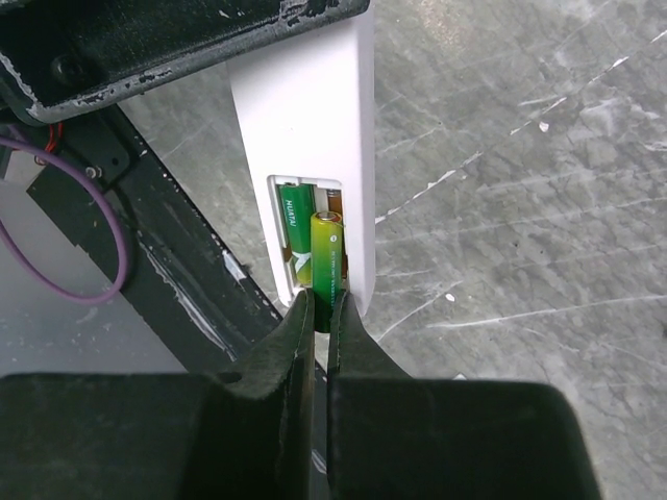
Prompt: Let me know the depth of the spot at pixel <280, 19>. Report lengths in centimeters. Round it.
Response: 8

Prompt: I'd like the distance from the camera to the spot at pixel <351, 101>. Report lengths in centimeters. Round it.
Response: 10

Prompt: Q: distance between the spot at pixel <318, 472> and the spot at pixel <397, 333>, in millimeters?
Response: 287

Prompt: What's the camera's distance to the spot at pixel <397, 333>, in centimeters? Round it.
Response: 35

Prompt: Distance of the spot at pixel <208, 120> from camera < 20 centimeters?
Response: Nope.

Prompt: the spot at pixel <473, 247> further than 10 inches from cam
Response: Yep.

